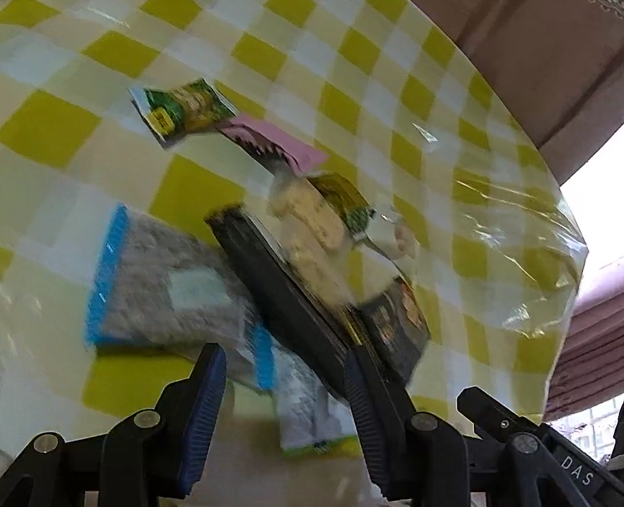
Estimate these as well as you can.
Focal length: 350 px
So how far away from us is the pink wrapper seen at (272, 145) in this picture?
254 mm
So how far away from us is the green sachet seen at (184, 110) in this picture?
224 mm
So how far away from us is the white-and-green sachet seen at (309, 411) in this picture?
172 mm
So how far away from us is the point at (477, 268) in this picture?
427 mm
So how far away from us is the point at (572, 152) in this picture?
464 mm
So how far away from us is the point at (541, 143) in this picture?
531 mm
